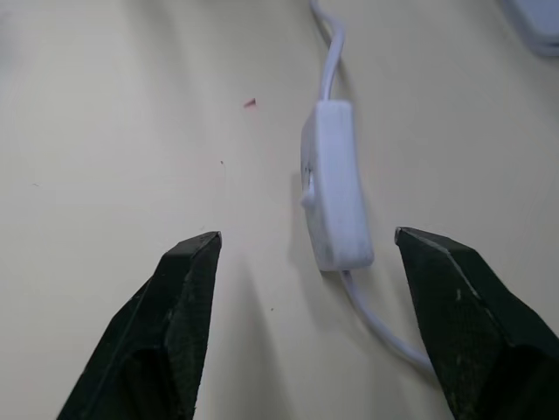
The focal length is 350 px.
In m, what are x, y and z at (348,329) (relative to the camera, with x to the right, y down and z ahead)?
(0.026, 0.043, 0.122)

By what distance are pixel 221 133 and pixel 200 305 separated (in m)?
0.10

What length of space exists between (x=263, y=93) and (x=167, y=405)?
13.8 centimetres

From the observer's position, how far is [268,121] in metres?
0.16

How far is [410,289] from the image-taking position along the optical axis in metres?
0.10

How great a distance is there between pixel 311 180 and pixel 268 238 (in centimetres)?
3.2

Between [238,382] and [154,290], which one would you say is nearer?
[154,290]

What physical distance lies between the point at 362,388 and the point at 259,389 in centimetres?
3.4

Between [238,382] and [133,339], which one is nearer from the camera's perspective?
[133,339]

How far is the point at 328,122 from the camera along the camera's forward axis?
0.377 ft

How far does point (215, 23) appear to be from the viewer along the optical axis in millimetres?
187

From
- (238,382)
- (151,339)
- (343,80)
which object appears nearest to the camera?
(151,339)

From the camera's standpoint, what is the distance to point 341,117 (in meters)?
0.12

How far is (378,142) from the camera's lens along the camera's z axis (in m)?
0.15

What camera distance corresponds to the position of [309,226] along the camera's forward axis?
0.417 ft

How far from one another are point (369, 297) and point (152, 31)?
0.17 meters

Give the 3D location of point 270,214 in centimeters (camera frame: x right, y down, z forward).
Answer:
(-0.2, 0.2, 14.1)

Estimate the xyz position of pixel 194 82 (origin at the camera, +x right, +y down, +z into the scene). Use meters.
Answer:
(-0.040, -0.063, 0.169)

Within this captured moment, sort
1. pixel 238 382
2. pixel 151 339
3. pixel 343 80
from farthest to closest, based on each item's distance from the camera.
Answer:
pixel 343 80 > pixel 238 382 > pixel 151 339

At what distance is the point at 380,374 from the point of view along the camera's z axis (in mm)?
117

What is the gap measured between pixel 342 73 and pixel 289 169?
6.1 centimetres

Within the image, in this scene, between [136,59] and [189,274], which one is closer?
[189,274]

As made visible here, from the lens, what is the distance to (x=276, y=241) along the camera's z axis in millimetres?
136
